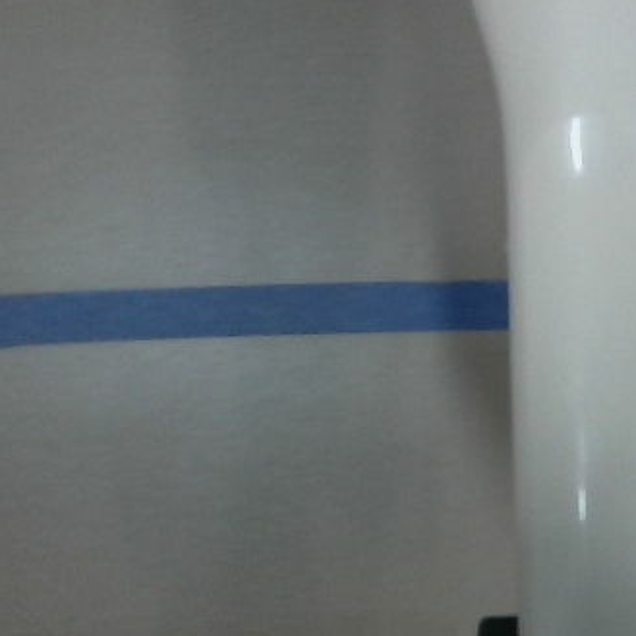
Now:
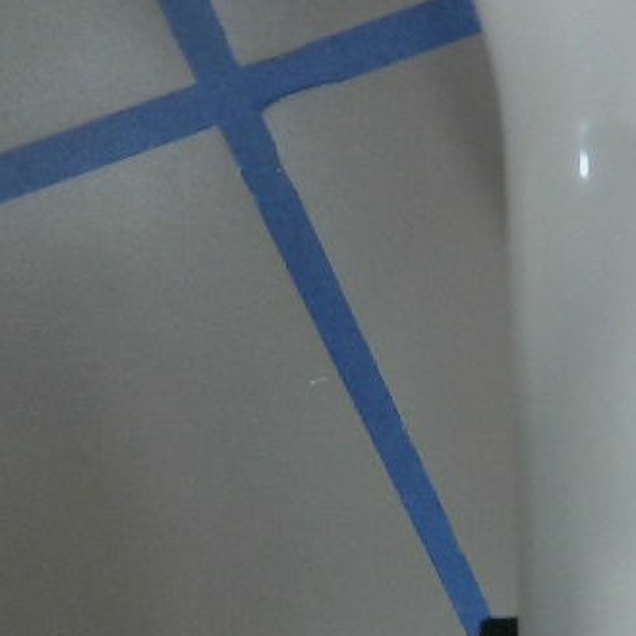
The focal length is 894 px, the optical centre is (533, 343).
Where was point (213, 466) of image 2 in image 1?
out of view
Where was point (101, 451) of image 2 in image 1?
out of view
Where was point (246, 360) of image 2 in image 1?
out of view
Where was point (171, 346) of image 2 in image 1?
out of view
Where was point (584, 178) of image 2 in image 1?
moved
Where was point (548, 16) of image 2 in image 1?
moved
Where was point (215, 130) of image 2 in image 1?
out of view
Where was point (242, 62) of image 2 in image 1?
out of view
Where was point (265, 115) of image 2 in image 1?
out of view
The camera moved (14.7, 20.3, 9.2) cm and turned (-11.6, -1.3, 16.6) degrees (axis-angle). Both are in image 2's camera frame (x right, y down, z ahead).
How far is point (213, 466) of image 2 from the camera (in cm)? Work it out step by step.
Same point in image 1: out of view, so can't triangulate
Depth by eye ≈ 24.0 cm
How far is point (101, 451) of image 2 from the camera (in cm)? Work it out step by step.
Same point in image 1: out of view, so can't triangulate
Depth by eye ≈ 23.2 cm
